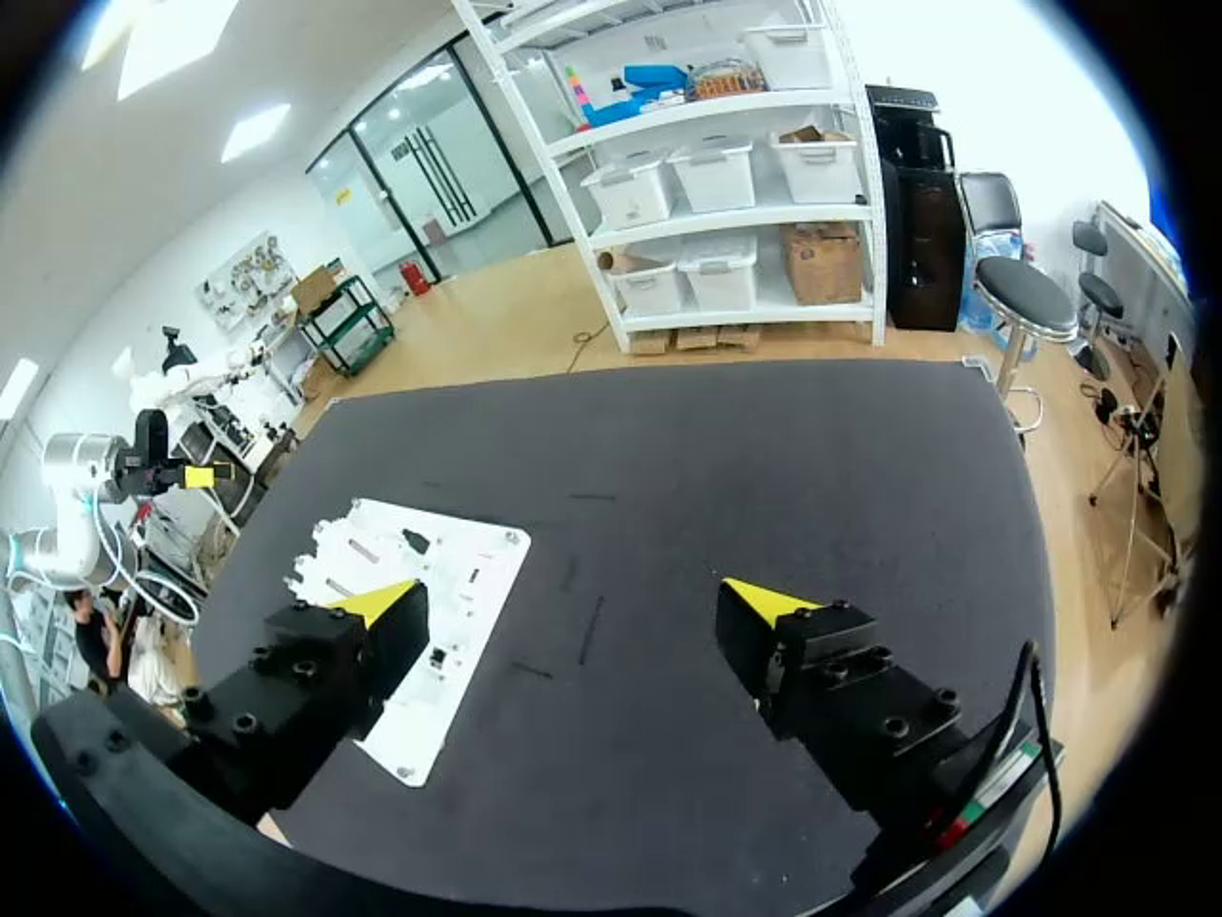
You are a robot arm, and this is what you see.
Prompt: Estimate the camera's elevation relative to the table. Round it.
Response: 28 cm

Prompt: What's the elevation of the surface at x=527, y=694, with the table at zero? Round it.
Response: 0 cm

